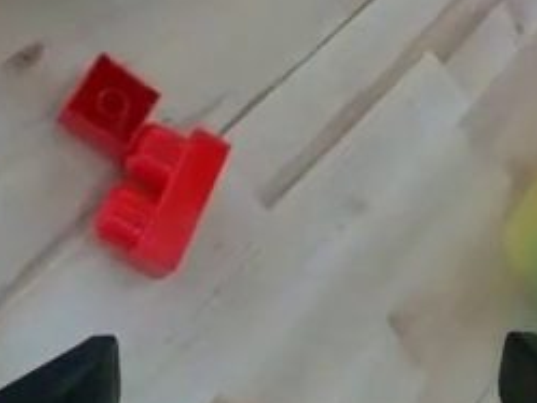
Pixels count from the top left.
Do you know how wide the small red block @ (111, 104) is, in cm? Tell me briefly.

About 3.1 cm, judging by the image.

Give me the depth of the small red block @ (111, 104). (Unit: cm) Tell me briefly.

Around 30.3 cm.

